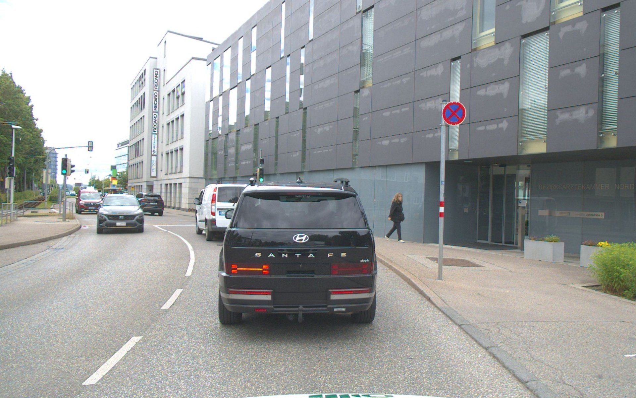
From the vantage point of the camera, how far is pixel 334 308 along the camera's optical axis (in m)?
5.58

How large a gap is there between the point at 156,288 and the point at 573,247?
526 inches

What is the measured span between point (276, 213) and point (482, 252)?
10102 mm

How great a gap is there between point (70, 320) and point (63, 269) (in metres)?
5.40

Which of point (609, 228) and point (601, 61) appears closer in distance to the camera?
point (601, 61)

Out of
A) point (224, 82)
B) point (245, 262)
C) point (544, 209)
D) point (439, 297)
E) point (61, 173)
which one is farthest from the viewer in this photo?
point (224, 82)

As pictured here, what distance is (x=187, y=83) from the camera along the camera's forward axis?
181 ft

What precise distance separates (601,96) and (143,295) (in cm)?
1120

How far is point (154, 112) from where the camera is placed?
2756 inches

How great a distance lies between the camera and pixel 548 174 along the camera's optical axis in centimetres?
1772

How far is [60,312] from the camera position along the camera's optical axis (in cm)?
722

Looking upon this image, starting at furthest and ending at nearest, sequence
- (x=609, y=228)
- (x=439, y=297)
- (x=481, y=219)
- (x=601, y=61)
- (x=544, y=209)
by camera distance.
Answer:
(x=481, y=219)
(x=544, y=209)
(x=609, y=228)
(x=601, y=61)
(x=439, y=297)

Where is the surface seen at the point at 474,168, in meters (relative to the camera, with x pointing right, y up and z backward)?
(5.68, 0.98, -20.10)

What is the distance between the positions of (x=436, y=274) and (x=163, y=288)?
193 inches

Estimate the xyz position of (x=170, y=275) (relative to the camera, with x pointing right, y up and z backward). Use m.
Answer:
(-3.00, -1.49, -10.48)

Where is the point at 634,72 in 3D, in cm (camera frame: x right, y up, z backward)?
(703, 264, -1207)

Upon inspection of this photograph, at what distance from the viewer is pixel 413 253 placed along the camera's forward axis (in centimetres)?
1411

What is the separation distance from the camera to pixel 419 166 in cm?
1953

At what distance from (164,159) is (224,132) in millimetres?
27114

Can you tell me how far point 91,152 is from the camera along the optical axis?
5450cm

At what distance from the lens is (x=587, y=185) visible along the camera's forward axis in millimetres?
16543

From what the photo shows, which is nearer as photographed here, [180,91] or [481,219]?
[481,219]
